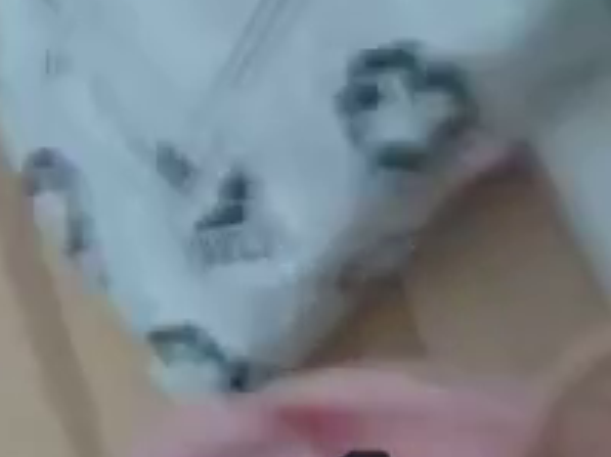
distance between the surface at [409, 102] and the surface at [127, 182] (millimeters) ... 68
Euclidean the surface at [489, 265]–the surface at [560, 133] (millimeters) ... 45
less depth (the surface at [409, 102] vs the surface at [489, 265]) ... surface at [409, 102]
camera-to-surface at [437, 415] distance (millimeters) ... 113
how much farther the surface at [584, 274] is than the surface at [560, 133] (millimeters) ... 26
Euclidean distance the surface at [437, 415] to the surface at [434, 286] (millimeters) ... 100
